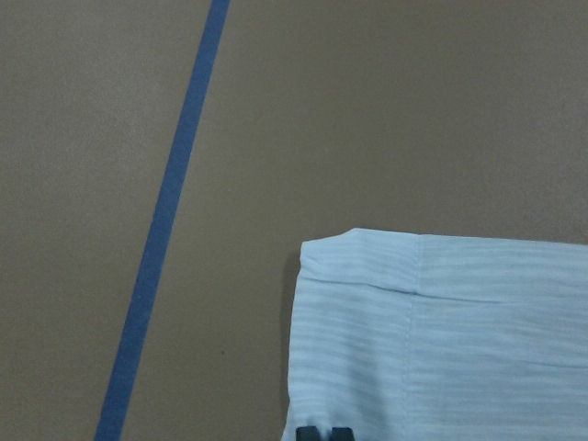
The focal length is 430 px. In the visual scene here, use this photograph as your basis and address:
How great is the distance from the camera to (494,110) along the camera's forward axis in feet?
0.660

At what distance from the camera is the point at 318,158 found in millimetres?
197

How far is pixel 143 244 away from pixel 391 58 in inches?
5.88

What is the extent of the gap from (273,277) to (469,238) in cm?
8.4

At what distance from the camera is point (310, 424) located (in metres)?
0.156

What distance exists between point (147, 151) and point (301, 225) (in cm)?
8.2

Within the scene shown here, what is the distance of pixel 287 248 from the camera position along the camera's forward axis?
7.23 inches

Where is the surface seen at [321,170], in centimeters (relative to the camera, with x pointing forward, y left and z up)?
(19.5, -1.2, 2.4)

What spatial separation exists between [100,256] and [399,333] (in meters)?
0.130

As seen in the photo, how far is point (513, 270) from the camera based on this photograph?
0.175 meters

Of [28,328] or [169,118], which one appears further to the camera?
[169,118]

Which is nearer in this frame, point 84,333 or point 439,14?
point 84,333

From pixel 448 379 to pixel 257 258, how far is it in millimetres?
89

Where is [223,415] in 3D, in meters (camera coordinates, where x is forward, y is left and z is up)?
(0.163, 0.027, -0.074)

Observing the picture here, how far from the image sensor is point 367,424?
0.156 metres

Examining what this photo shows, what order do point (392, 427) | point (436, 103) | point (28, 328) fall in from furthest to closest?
point (436, 103) → point (28, 328) → point (392, 427)

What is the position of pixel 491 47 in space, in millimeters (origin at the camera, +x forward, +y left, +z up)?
(213, -98, 88)

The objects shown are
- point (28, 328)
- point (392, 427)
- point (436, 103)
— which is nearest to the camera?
point (392, 427)

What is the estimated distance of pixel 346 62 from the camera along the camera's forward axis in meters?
0.214

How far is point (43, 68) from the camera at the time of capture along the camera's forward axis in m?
0.221

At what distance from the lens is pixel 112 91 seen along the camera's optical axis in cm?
21.5

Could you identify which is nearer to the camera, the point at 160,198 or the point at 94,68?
the point at 160,198

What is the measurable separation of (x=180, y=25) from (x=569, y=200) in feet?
0.681
